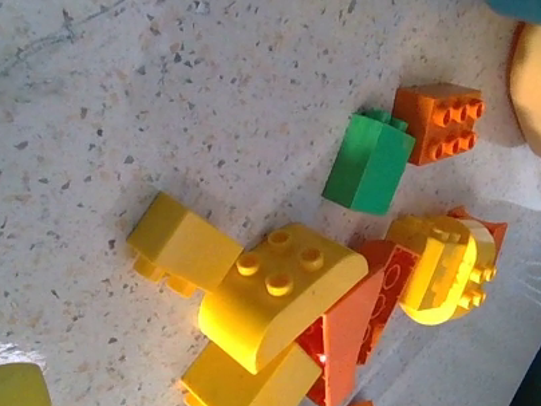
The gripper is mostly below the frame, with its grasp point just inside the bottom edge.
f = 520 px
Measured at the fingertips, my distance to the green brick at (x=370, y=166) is 13.5 cm.
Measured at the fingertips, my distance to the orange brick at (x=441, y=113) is 16.6 cm.
